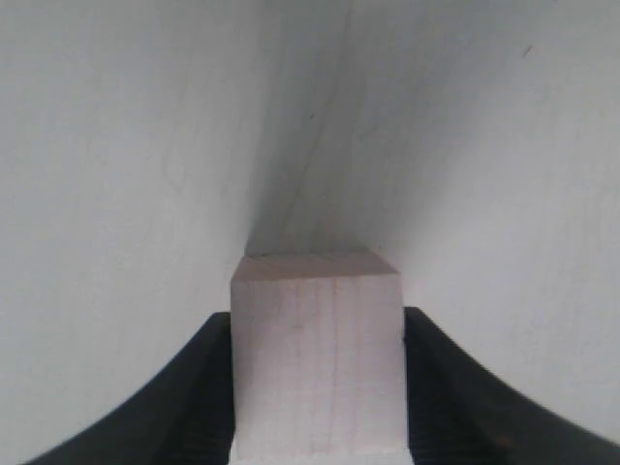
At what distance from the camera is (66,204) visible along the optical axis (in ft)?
0.45

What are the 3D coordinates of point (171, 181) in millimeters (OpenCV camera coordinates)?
(-40, -10, 140)

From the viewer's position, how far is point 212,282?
0.467 feet

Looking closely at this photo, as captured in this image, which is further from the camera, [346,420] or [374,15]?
[374,15]

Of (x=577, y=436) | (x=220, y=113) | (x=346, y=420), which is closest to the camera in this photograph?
(x=577, y=436)

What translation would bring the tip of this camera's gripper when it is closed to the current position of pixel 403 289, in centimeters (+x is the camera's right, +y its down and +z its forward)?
(2.7, -1.1, 2.6)

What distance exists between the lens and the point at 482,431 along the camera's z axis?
2.65 inches

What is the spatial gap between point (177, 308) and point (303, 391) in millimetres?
54

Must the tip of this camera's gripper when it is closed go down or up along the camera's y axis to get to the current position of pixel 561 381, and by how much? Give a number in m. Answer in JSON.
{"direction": "down", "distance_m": 0.018}

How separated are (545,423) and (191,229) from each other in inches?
4.04

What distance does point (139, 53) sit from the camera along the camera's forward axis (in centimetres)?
13.7

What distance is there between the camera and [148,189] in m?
0.14

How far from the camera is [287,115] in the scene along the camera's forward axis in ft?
0.46

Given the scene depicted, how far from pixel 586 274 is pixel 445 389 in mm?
94

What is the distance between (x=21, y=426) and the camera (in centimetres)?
14.1

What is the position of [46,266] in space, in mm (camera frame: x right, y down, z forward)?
(-76, 15, 139)

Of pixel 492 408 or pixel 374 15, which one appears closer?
pixel 492 408

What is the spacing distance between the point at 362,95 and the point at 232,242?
5.8 centimetres

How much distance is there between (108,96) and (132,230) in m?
0.04

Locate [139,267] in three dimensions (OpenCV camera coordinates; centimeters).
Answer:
(-5.0, 1.6, 14.1)

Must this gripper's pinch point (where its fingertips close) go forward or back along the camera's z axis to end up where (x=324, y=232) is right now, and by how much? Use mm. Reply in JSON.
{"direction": "forward", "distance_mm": 24}

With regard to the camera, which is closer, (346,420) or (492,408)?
(492,408)

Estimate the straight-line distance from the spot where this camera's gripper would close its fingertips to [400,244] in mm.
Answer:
44

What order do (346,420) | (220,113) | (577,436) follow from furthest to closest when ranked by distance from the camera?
(220,113) > (346,420) > (577,436)

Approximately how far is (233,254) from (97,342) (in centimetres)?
4.7

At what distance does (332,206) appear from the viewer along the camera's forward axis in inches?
5.64

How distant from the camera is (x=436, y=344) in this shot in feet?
0.31
